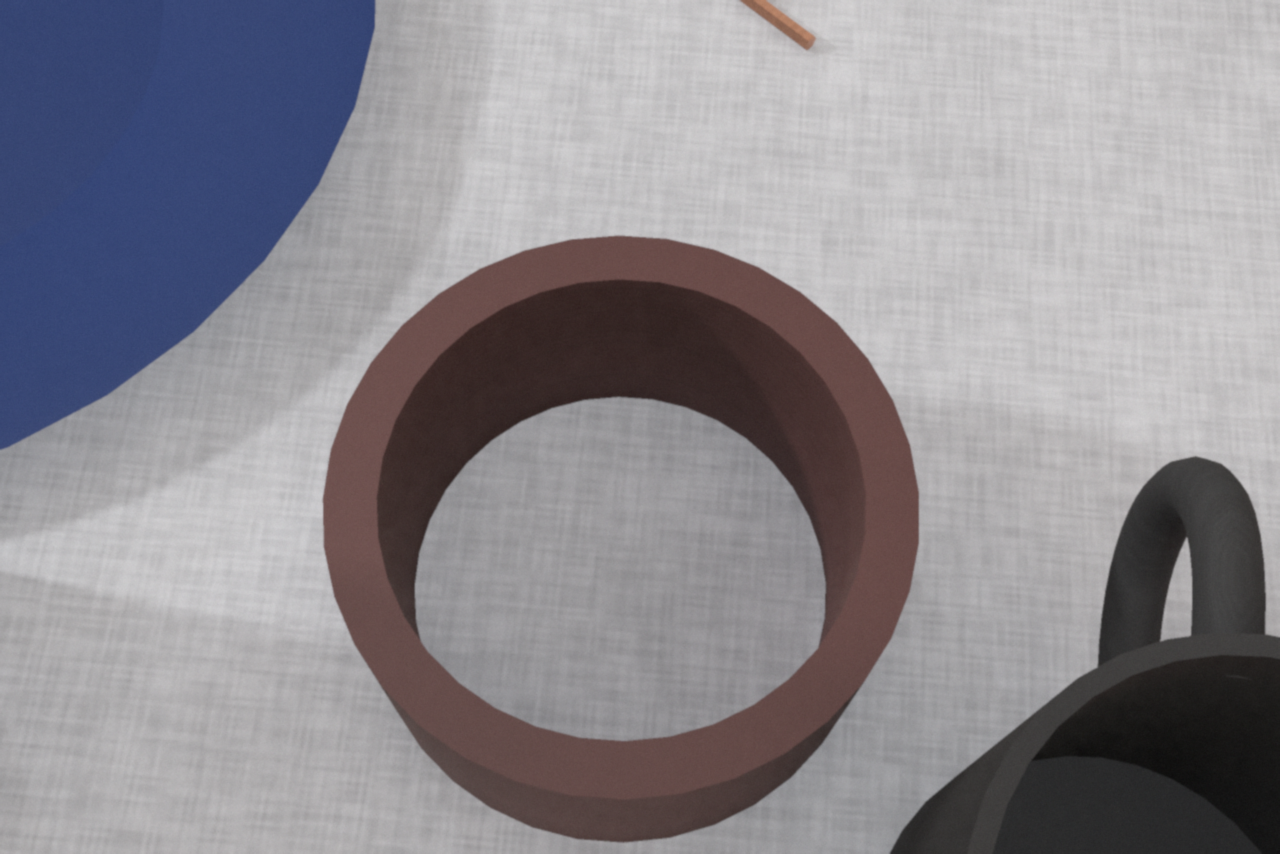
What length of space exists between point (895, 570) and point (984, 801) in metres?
0.05

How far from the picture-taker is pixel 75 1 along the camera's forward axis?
320 millimetres

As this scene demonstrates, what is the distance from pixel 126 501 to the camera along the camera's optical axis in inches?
11.05

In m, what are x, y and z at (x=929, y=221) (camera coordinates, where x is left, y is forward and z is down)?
(-0.060, 0.307, -0.042)

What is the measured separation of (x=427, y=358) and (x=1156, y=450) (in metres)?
0.14

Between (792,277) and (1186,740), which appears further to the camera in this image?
(792,277)

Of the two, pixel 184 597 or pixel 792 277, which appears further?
pixel 792 277

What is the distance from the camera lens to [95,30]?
12.49 inches

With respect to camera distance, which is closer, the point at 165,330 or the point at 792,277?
the point at 165,330

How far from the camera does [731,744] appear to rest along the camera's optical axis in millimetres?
217

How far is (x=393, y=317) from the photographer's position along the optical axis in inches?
11.67

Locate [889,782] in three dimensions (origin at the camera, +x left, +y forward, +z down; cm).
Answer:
(-4.4, 26.3, 6.3)

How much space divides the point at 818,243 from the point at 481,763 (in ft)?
0.45

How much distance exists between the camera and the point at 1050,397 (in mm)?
292

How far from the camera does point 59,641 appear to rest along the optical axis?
0.886ft

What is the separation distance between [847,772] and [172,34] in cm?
20.5

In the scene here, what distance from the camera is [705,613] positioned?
0.899 feet
